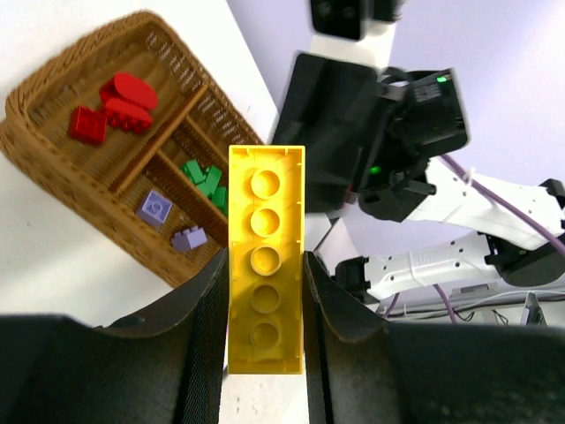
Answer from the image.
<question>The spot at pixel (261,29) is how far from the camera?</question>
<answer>Roughly 80.5 centimeters</answer>
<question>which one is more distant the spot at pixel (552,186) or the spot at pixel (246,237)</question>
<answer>The spot at pixel (552,186)</answer>
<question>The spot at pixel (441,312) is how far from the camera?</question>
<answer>Roughly 88.0 centimeters</answer>
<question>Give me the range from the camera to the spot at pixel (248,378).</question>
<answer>Roughly 50.1 centimeters</answer>
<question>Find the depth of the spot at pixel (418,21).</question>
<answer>Roughly 67.2 centimeters</answer>
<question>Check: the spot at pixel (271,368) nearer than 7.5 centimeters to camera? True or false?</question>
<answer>False</answer>
